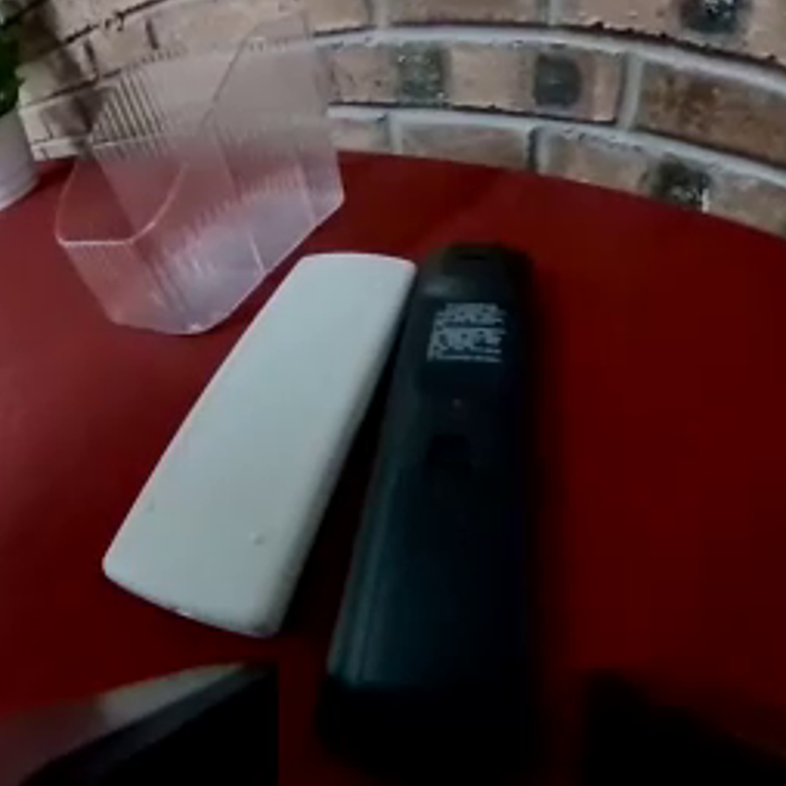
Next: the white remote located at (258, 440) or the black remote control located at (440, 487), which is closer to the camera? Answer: The black remote control is closer.
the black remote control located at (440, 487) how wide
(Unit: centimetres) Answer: About 4.7 cm, judging by the image.
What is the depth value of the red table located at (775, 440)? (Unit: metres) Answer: Its depth is about 0.147 m.
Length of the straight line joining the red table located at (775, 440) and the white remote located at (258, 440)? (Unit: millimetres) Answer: About 184 mm.
